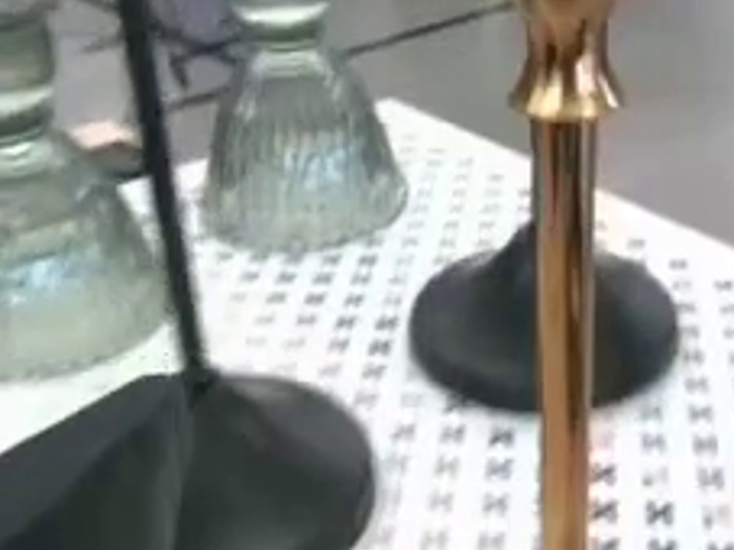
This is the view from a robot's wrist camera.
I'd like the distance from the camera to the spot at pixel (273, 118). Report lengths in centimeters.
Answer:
32.0 cm from the camera.
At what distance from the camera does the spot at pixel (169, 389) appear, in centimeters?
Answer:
10.7 cm, roughly.
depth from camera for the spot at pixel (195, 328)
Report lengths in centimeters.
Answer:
I'd estimate 21.1 cm.
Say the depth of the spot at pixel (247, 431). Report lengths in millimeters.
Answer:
That's 214 mm.
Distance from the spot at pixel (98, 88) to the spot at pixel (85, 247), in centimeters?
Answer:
Best guess: 325.6 cm.
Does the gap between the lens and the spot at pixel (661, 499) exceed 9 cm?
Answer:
yep
